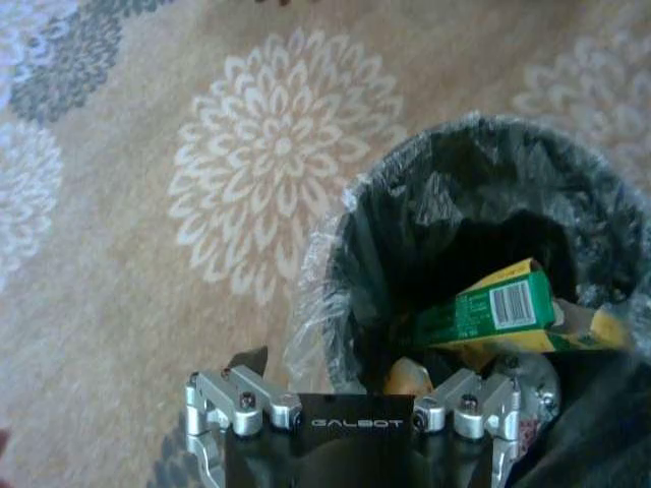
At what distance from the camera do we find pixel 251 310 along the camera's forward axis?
58.7cm

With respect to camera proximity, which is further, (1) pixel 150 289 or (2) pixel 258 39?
(2) pixel 258 39

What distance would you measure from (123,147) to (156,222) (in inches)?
7.69

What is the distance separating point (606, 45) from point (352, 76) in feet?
1.600

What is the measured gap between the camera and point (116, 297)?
2.116ft

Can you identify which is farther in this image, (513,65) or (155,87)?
(155,87)

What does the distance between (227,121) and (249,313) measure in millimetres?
340

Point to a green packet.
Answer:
(488, 312)

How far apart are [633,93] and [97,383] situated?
1050mm

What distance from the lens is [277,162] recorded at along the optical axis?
673 millimetres

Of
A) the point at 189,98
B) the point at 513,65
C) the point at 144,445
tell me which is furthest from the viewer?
the point at 189,98

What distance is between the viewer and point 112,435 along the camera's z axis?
0.564m

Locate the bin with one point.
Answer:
(478, 245)

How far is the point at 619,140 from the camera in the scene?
56.4 cm

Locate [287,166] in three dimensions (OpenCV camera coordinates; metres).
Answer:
(-0.085, -0.123, 0.666)

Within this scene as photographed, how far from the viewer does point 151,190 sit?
0.708 m

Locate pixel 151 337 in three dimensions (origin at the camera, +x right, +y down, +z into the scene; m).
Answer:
(-0.329, 0.124, 0.606)

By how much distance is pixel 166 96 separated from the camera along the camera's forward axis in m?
0.786

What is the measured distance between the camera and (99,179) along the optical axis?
0.743m
